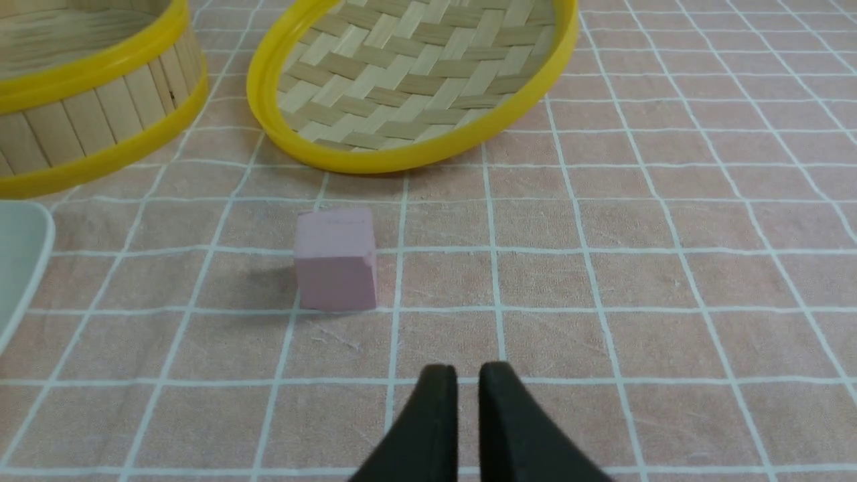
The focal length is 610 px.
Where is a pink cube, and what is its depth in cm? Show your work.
Location: (335, 239)
Opposite edges: (332, 210), (338, 310)
Apparent size = √((338 − 332)² + (310 − 210)²) = 100 px
True size ≈ 4.7 cm
Depth = focal length × true size ÷ apparent size = 610 × 4.7 ÷ 100 = 28.7 cm
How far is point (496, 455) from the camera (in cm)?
9.3
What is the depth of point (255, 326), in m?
0.281
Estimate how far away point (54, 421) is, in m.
0.244
